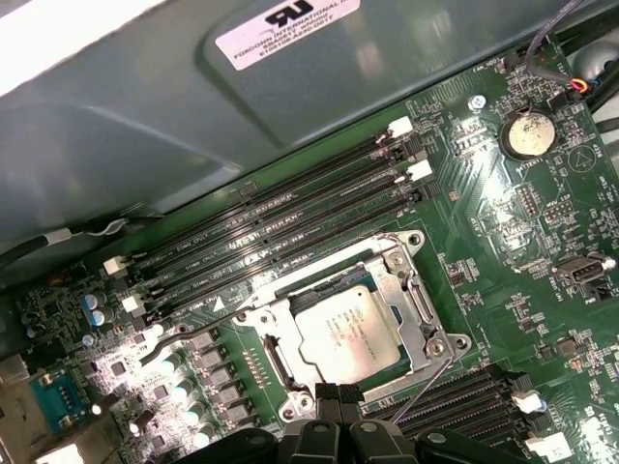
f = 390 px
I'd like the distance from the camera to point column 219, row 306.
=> Around 19.5 cm.
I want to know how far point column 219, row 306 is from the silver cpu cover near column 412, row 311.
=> Around 9.6 cm.
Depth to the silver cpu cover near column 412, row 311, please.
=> Around 18.0 cm.
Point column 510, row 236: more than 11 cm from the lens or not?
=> Yes.
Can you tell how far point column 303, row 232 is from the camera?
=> Around 18.7 cm.
